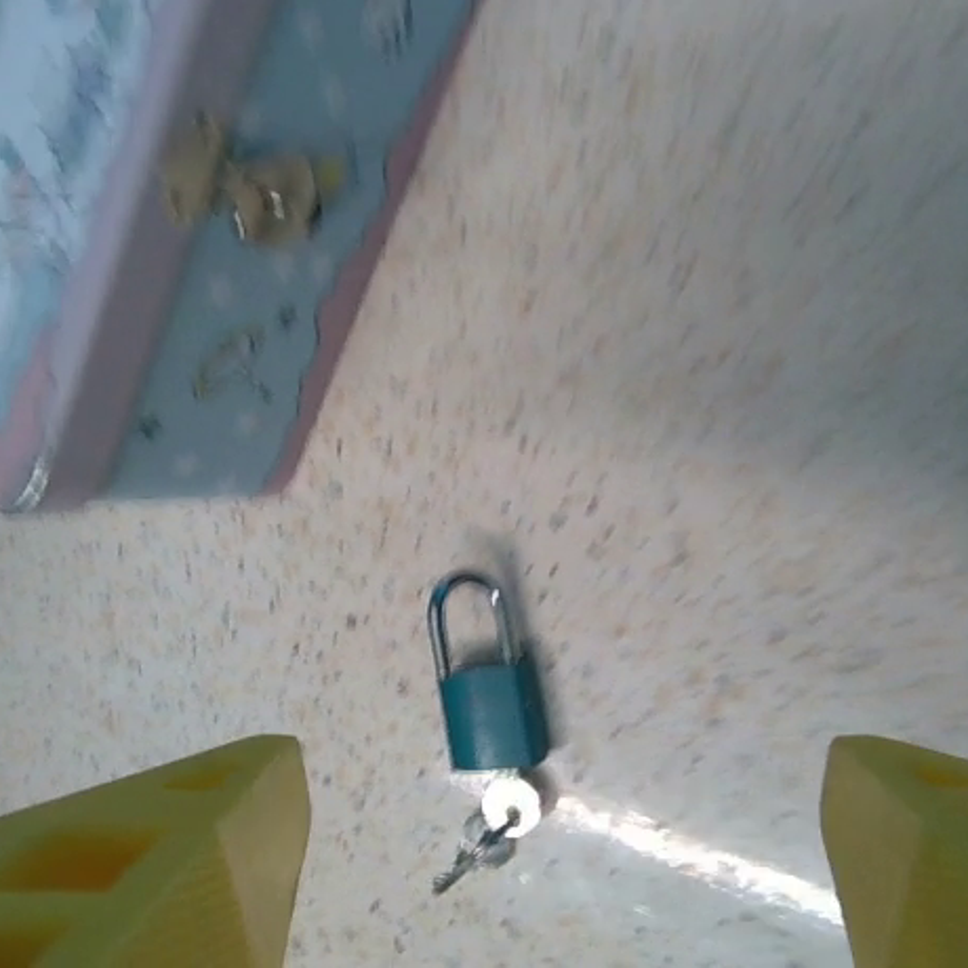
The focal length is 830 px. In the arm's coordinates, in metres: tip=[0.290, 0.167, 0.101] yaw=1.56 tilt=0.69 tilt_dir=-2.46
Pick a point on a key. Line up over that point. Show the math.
Key: at (501, 811)
Where the gripper would land: (765, 654)
Error right in the image ≈ -0.066 m
Error up in the image ≈ -0.043 m
Image right, in the arm's axes = (cos(yaw), sin(yaw)) = (cos(1.56), sin(1.56)) = (0.011, 1.000)
Image up, in the arm's axes = (-sin(yaw), cos(yaw)) = (-1.000, 0.011)
Move = error right × image right + error up × image up = -0.066 × (0.011, 1.000) + (-0.043) × (-1.000, 0.011) = (0.042, -0.066) m
Goal = tip + move = (0.290, 0.167) + (0.042, -0.066) = (0.332, 0.101) m
Length of the move = √(0.042² + (-0.066)²) = 0.078 m
Lined up before moving (within 0.02 m)? 0.078 ≥ 0.02, so no
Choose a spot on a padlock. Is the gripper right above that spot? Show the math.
Padlock: at (489, 710)
Where the gripper would land: (765, 654)
Error right in the image ≈ -0.062 m
Error up in the image ≈ -0.016 m
Image right, in the arm's axes = (cos(yaw), sin(yaw)) = (cos(1.56), sin(1.56)) = (0.011, 1.000)
Image up, in the arm's axes = (-sin(yaw), cos(yaw)) = (-1.000, 0.011)
Move = error right × image right + error up × image up = -0.062 × (0.011, 1.000) + (-0.016) × (-1.000, 0.011) = (0.015, -0.062) m
Goal = tip + move = (0.290, 0.167) + (0.015, -0.062) = (0.305, 0.105) m
Length of the move = √(0.015² + (-0.062)²) = 0.064 m
Lined up (within 0.02 m)? 0.064 ≥ 0.02, so no
